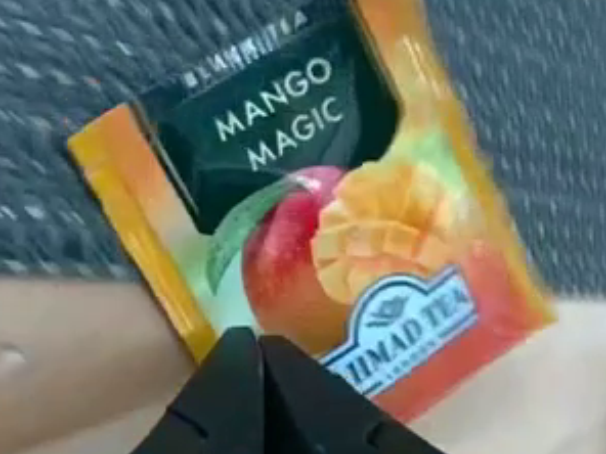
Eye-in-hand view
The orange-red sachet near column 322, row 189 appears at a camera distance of 10.9 centimetres.
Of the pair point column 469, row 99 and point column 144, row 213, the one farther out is point column 469, row 99.
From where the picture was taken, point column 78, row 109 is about 9.3 centimetres away.
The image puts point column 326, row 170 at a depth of 10.9 centimetres.
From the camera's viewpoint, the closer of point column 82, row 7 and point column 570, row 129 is point column 82, row 7.
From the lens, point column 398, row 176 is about 11.5 centimetres away.
